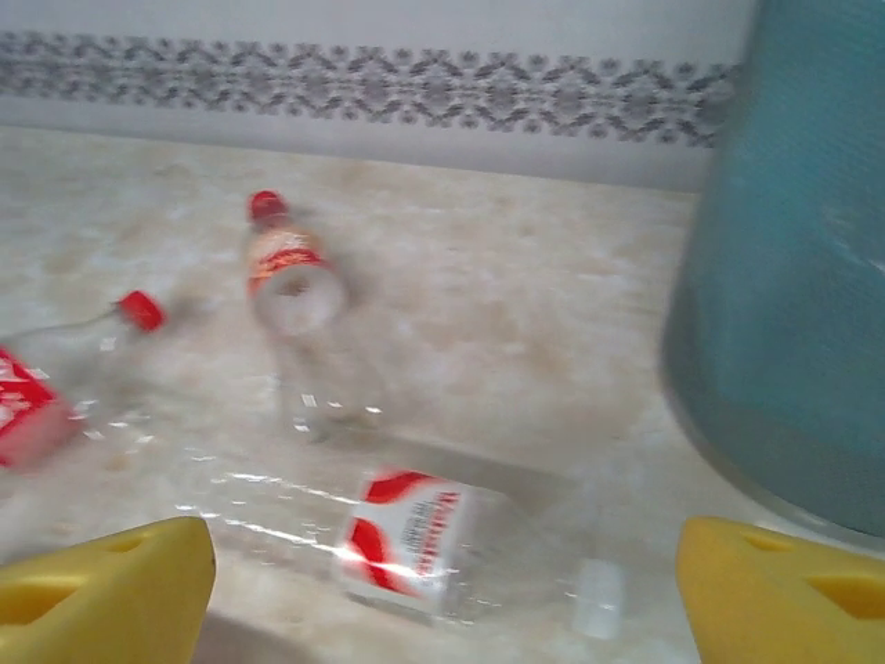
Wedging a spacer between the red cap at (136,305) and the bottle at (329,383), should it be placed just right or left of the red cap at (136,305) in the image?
right

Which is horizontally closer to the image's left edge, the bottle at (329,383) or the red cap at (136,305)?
the red cap

